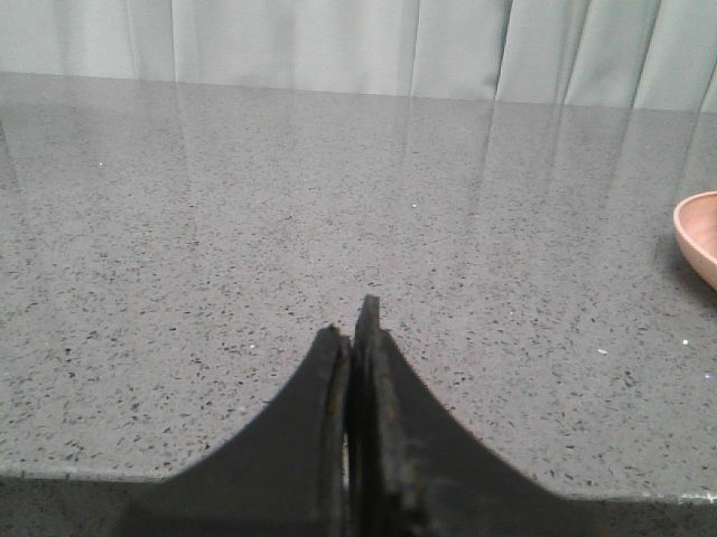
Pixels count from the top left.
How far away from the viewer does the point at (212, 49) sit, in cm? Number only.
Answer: 72.1
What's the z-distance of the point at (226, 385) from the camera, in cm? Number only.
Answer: 22.0
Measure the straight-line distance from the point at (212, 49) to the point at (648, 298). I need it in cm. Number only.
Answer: 61.6
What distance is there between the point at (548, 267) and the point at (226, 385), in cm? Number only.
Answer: 19.8
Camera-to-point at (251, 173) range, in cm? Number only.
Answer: 44.0
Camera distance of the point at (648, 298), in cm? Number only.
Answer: 29.7
